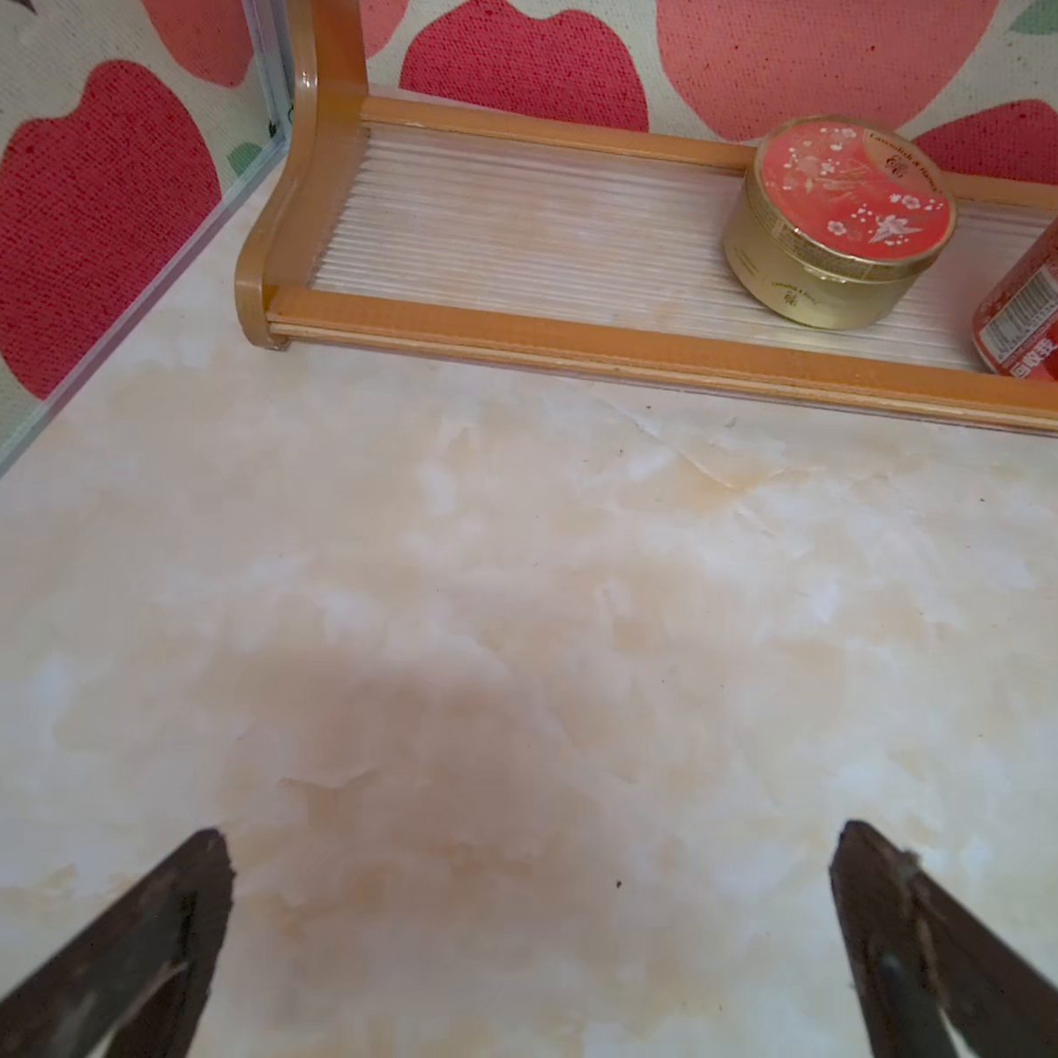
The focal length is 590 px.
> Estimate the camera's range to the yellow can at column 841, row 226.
10.5 in
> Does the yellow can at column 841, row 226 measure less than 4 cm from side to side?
no
